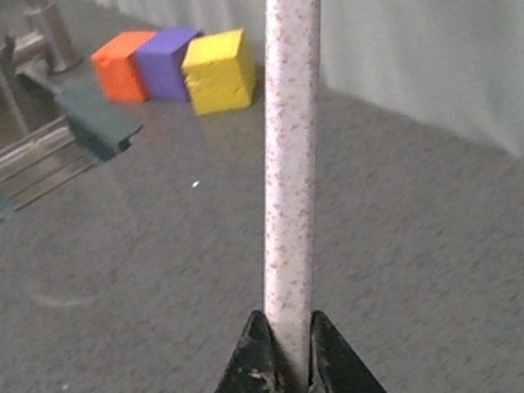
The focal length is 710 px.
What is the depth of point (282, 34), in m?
0.082
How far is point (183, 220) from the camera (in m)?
0.616
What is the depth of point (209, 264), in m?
0.556
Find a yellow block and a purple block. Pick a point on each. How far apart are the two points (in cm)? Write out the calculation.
Yellow block: at (220, 73), depth ≈ 73.1 cm
Purple block: at (161, 55), depth ≈ 77.1 cm
Difference in the image plane ≈ 6.8 cm
Depth difference = 77.1 - 73.1 = 4.0 cm
Total distance = √(difference in the image plane² + depth difference²) = √(6.8² + 4.0²) = 7.9 cm
